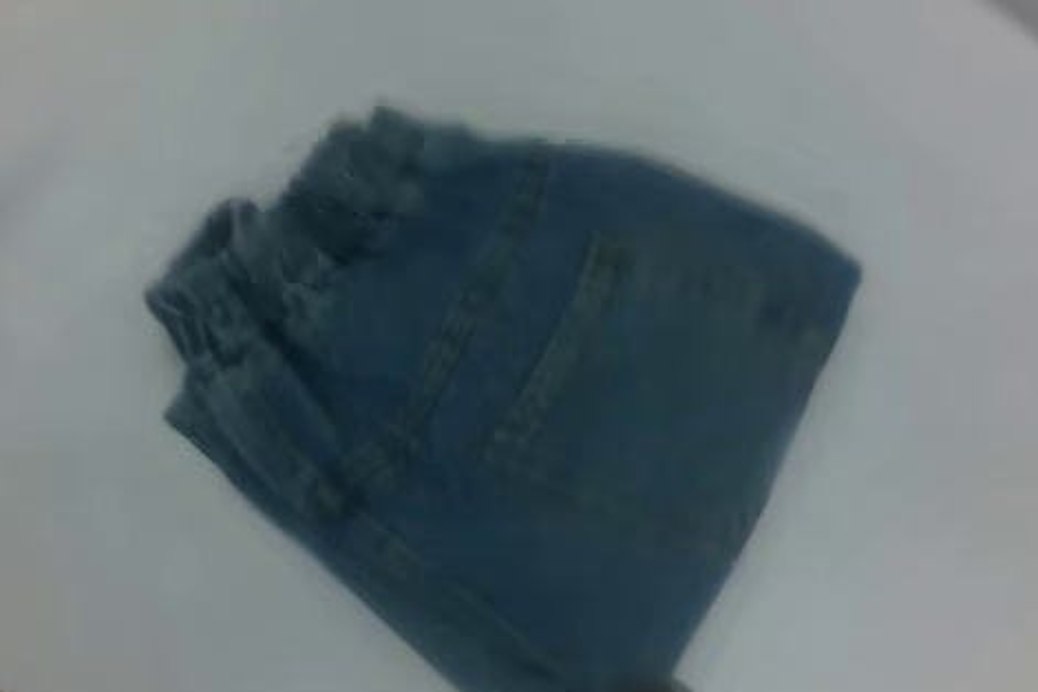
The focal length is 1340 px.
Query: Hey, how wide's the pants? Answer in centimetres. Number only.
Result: 26.3
